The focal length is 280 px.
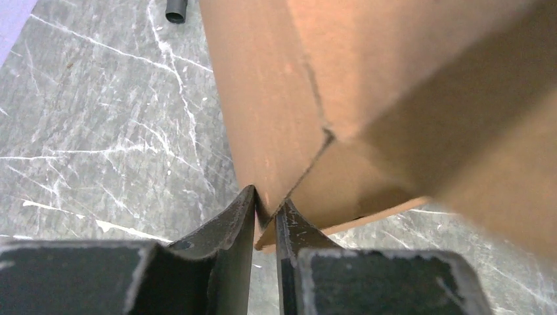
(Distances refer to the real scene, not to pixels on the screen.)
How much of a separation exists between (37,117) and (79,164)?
0.369ft

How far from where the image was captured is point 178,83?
0.35 m

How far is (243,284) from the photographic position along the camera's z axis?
3.76 inches

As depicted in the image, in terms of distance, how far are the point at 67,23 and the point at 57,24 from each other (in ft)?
0.06

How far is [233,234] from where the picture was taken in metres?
0.09

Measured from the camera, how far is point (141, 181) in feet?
1.04

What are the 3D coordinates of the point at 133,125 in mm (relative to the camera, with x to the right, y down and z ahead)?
(-175, -42, 342)

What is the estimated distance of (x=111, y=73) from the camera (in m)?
0.38

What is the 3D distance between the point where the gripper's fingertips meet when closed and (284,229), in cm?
6.0

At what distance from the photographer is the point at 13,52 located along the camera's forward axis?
43.2 centimetres

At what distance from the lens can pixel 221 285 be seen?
6.0 cm

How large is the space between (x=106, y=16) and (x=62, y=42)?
0.249 ft

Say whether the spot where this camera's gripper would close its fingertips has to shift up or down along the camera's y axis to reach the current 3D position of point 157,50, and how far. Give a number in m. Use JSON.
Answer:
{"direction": "up", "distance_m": 0.161}

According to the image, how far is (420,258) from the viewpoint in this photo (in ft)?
0.11

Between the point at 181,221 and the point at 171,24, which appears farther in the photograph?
the point at 171,24

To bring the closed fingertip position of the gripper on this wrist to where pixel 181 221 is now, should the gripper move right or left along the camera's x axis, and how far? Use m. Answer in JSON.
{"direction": "left", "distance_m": 0.093}

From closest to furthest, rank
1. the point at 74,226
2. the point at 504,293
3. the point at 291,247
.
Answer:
1. the point at 291,247
2. the point at 504,293
3. the point at 74,226

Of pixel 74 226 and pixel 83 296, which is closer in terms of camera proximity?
pixel 83 296

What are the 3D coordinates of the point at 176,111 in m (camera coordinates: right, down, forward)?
(-0.120, -0.057, 0.334)

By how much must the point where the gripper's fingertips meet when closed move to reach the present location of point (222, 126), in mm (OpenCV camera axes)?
(-55, -54, 166)

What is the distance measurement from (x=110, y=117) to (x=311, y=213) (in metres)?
0.29

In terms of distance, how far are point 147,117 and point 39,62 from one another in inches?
8.92

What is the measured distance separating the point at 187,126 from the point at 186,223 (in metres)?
0.11

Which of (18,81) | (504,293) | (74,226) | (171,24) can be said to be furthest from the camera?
(18,81)

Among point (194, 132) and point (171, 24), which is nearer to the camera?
point (194, 132)

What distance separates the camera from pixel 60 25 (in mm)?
429

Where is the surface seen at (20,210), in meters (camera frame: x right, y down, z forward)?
(-0.312, 0.062, 0.341)
